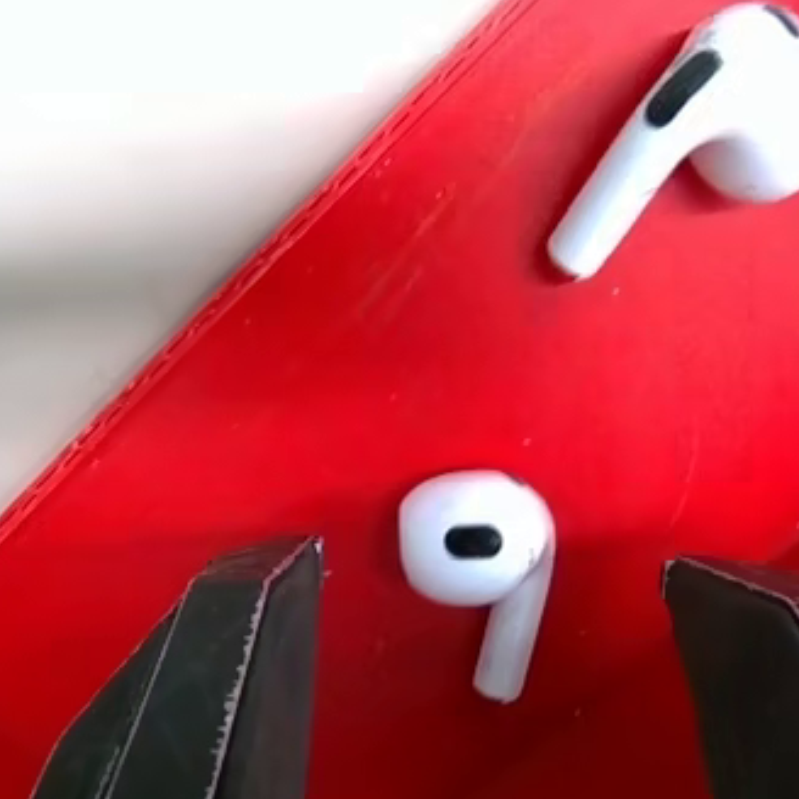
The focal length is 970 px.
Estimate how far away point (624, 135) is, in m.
0.09
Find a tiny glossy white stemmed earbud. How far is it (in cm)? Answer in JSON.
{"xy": [476, 532], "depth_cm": 10.4}
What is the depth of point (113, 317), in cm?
10.2
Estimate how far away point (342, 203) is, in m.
0.10
